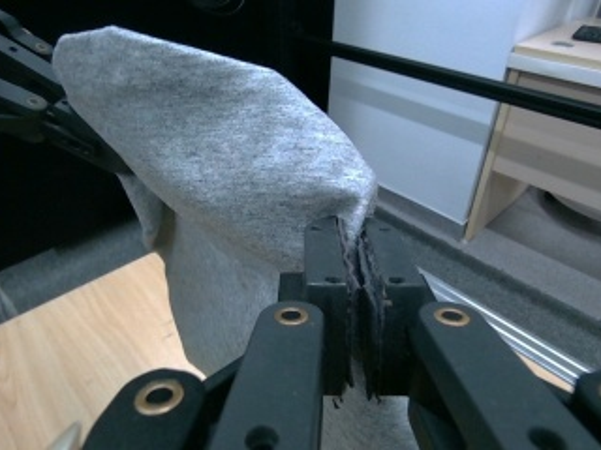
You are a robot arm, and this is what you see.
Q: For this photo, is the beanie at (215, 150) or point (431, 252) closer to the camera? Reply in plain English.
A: Of the beanie at (215, 150) and point (431, 252), the one in front from the camera's view is the beanie at (215, 150).
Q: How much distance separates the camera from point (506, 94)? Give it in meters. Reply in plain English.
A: The camera sees point (506, 94) at a depth of 0.950 meters.
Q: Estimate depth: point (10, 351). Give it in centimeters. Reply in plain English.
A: The depth of point (10, 351) is 51.6 centimeters.
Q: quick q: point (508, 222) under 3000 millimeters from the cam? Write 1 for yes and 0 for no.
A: 1
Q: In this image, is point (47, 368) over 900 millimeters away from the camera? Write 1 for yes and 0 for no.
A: 0
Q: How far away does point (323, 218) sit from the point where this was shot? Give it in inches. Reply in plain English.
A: Point (323, 218) lies at roughly 4.3 inches from the camera.
